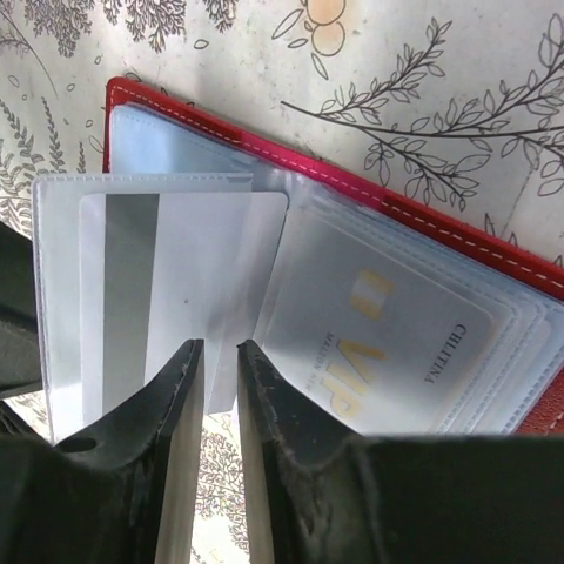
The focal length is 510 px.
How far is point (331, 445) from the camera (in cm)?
7.4
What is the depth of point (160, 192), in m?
0.124
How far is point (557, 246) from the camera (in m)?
0.101
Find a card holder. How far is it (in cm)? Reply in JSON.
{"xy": [561, 393], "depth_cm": 10.6}
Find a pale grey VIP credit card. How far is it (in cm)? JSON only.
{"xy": [377, 341], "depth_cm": 12.5}
